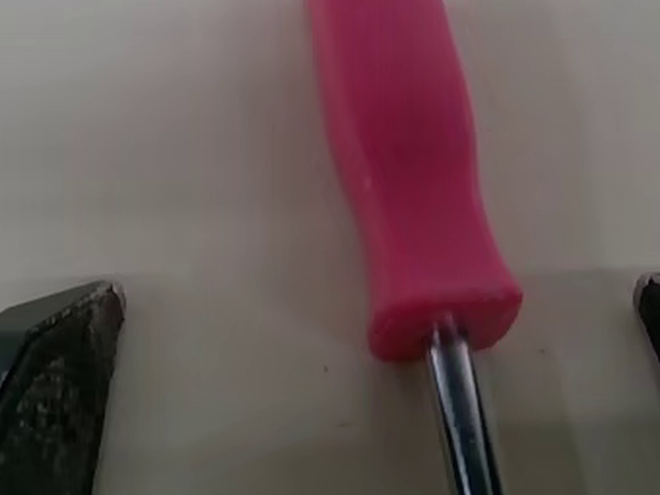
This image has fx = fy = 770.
farther from camera: the screwdriver at [402, 179] than the point at [554, 111]?
=> No.
Guess how far the point at [573, 251] is from the lens. Answer in mm.
=> Around 109 mm.
I'm wondering how far the point at [224, 449] is from the screwdriver at [402, 179]. Answer in mm.
=> The distance is about 41 mm.
Which is nearest the camera out of the point at [224, 449] and the point at [274, 12]?
=> Should be the point at [224, 449].
At what distance from the camera does the point at [616, 160] appear? Answer in mm.
=> Its depth is about 116 mm.
